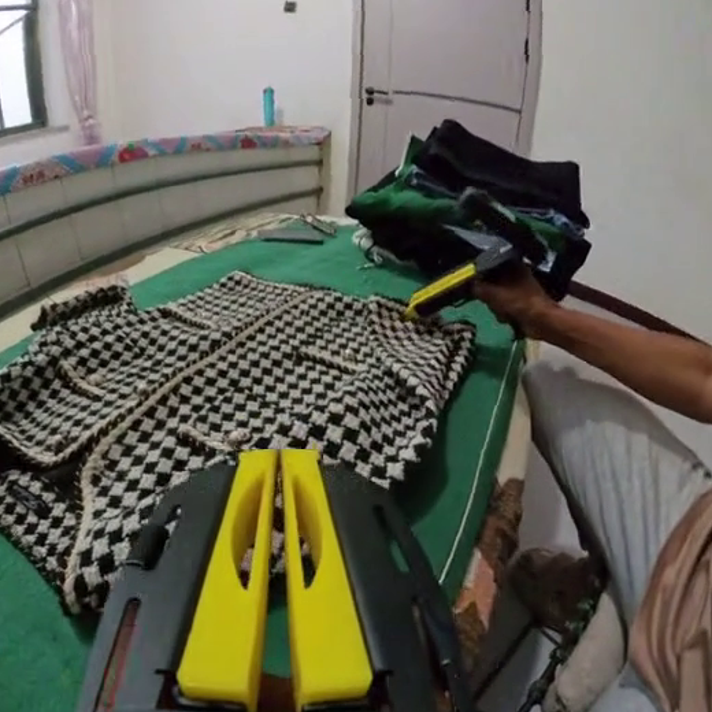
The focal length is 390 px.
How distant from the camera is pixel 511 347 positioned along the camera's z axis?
629 millimetres

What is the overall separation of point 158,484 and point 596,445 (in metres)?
0.511

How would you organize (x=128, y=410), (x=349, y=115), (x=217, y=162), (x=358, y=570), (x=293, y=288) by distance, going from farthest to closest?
1. (x=349, y=115)
2. (x=217, y=162)
3. (x=293, y=288)
4. (x=128, y=410)
5. (x=358, y=570)

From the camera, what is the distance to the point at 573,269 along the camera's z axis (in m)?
0.754

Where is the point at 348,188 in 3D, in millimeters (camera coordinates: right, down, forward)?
(-20, -1134, 2556)

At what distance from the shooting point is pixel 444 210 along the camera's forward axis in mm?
770

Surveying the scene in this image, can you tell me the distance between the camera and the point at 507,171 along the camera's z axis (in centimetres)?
77.4

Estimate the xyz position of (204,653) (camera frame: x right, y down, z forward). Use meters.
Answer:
(-0.026, 0.052, 0.051)

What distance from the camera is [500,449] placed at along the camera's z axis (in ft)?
1.395

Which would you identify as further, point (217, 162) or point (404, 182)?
point (217, 162)

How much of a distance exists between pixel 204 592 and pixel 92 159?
4.754 ft

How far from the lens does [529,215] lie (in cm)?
72.8

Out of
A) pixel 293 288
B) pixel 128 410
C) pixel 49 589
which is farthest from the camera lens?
pixel 293 288

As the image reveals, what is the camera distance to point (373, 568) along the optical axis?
0.076 m

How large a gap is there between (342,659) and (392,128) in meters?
2.695

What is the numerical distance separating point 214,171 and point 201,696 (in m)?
1.897

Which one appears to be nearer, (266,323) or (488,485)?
(488,485)

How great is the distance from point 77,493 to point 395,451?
29.5cm

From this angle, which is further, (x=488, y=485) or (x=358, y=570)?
(x=488, y=485)

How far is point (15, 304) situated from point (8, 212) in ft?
0.921

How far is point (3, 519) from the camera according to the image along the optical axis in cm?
22.5

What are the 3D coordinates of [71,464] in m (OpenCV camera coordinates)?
(-0.270, 0.091, 0.291)

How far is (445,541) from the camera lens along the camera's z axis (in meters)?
0.298
